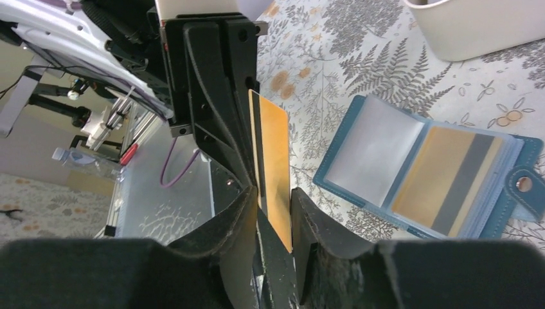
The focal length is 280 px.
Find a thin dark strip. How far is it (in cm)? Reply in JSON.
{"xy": [481, 143], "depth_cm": 21.6}
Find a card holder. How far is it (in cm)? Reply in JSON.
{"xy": [381, 168], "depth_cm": 25.9}
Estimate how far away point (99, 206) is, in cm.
269.4
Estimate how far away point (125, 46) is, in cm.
29.5
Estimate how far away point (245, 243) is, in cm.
8.6
